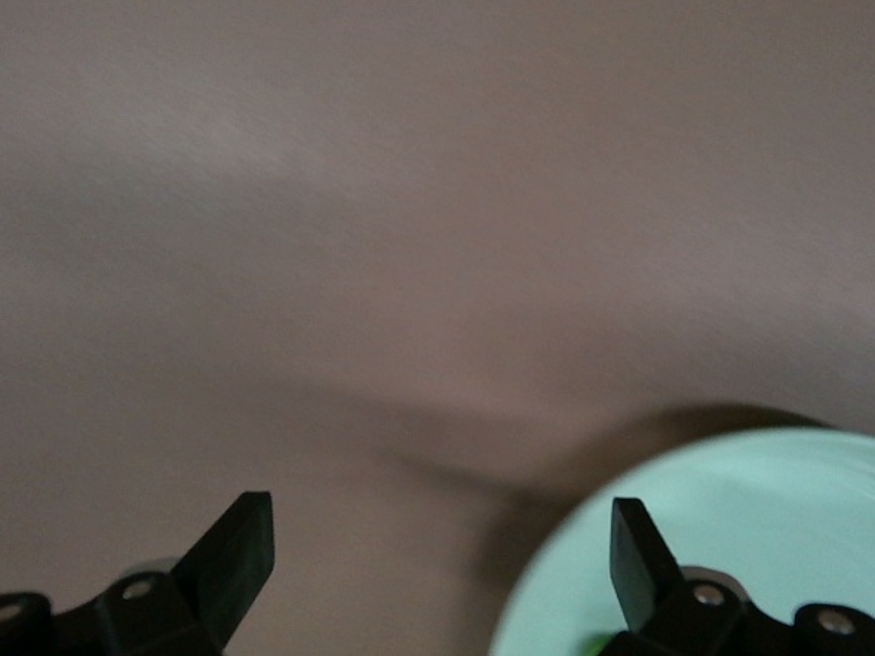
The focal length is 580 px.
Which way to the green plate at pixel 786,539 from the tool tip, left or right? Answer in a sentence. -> It's right for the green plate at pixel 786,539.
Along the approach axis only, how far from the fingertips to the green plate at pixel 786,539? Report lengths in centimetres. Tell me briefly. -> Looks like 3.7 cm.
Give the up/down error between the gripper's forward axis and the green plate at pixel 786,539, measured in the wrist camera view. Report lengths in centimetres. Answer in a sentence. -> Offset is 2.4 cm down.
